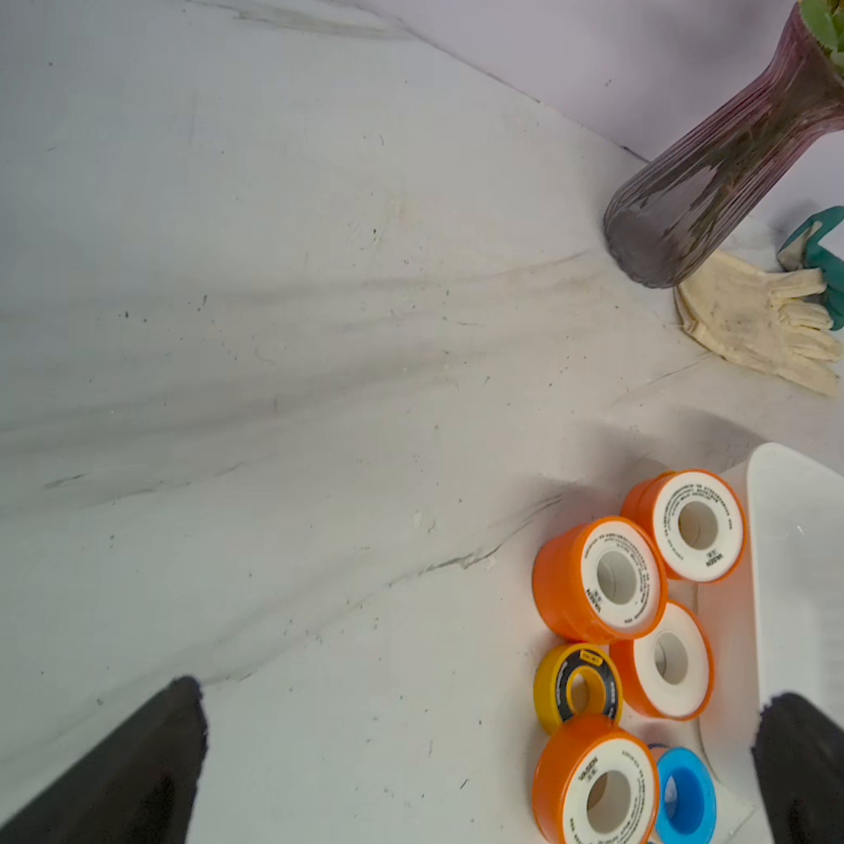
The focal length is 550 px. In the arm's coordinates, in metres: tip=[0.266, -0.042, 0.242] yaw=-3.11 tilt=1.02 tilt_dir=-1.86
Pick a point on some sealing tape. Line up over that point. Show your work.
Sealing tape: at (596, 778)
Where the gripper would land: (290, 719)
Offset right in the image ≈ 0.161 m
Offset up in the image ≈ -0.028 m
Image right, in the arm's axes = (cos(yaw), sin(yaw)) = (cos(-3.11), sin(-3.11)) = (-1.000, -0.032)
Image up, in the arm's axes = (-sin(yaw), cos(yaw)) = (0.032, -1.000)
Move = offset right × image right + offset up × image up = 0.161 × (-1.000, -0.032) + (-0.028) × (0.032, -1.000) = (-0.162, 0.023) m
Target = tip + move = (0.266, -0.042) + (-0.162, 0.023) = (0.104, -0.019) m
Distance to move = √((-0.162)² + 0.023²) = 0.164 m
Already lined up (within 0.02 m)? 0.164 ≥ 0.02, so no
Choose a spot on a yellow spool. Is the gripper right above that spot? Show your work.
Yellow spool: at (574, 679)
Where the gripper would land: (290, 719)
Offset right in the image ≈ 0.164 m
Offset up in the image ≈ 0.020 m
Image right, in the arm's axes = (cos(yaw), sin(yaw)) = (cos(-3.11), sin(-3.11)) = (-1.000, -0.032)
Image up, in the arm's axes = (-sin(yaw), cos(yaw)) = (0.032, -1.000)
Move = offset right × image right + offset up × image up = 0.164 × (-1.000, -0.032) + 0.020 × (0.032, -1.000) = (-0.163, -0.025) m
Target = tip + move = (0.266, -0.042) + (-0.163, -0.025) = (0.103, -0.067) m
Distance to move = √((-0.163)² + (-0.025)²) = 0.165 m
Lined up (within 0.02 m)? 0.165 ≥ 0.02, so no
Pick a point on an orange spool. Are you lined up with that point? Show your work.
Orange spool: at (596, 608)
Where the gripper would land: (290, 719)
Offset right in the image ≈ 0.161 m
Offset up in the image ≈ 0.055 m
Image right, in the arm's axes = (cos(yaw), sin(yaw)) = (cos(-3.11), sin(-3.11)) = (-1.000, -0.032)
Image up, in the arm's axes = (-sin(yaw), cos(yaw)) = (0.032, -1.000)
Move = offset right × image right + offset up × image up = 0.161 × (-1.000, -0.032) + 0.055 × (0.032, -1.000) = (-0.159, -0.060) m
Target = tip + move = (0.266, -0.042) + (-0.159, -0.060) = (0.107, -0.102) m
Distance to move = √((-0.159)² + (-0.060)²) = 0.170 m
Lined up (within 0.02 m)? 0.170 ≥ 0.02, so no
